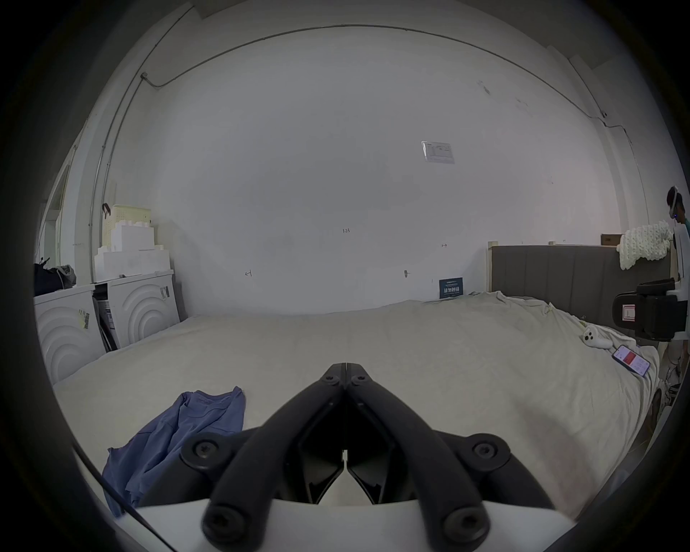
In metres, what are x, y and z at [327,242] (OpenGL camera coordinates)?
(-0.109, 0.202, -1.185)

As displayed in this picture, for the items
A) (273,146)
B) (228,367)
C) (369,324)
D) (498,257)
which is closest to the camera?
(228,367)

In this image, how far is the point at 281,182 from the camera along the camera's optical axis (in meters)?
1.14

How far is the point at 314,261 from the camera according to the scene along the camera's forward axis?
1.20m

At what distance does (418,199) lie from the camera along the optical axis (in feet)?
3.79

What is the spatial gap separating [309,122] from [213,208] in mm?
867

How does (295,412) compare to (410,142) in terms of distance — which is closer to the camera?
(295,412)

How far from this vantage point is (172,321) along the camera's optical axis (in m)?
1.03

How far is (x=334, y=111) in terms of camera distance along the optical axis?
107.0 cm

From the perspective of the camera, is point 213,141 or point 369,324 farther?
point 213,141

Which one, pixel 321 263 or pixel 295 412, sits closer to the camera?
pixel 295 412

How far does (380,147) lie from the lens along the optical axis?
111.1 cm

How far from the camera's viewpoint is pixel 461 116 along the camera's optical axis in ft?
3.47

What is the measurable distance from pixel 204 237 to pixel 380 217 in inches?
46.85

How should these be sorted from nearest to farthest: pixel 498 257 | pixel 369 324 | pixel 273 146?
pixel 369 324
pixel 498 257
pixel 273 146

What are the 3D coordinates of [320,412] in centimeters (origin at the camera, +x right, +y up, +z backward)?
(-1.0, -5.3, -6.8)

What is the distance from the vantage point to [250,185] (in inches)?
44.74

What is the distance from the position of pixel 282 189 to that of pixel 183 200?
0.83 metres

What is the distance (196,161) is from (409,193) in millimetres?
1558

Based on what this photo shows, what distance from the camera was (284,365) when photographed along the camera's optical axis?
56.4 centimetres

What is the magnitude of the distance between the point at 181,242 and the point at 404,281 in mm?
1608

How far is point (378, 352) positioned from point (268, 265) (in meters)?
0.88

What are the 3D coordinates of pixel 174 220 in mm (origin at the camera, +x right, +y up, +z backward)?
(-1316, 428, -1159)
